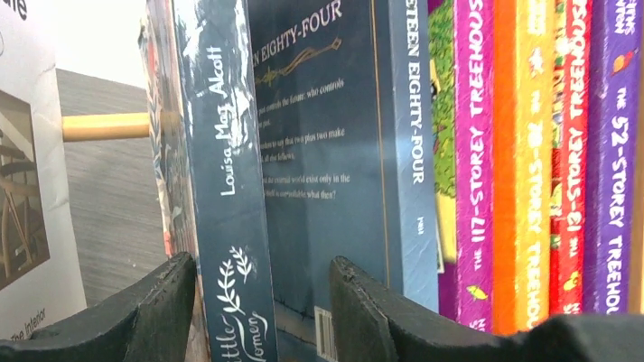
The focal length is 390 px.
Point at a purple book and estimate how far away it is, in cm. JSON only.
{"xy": [609, 110], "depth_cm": 15.2}
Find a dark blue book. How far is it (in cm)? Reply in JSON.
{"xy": [340, 56], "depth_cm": 13.1}
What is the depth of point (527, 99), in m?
0.144
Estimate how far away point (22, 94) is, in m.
0.175
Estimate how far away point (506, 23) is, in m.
0.140
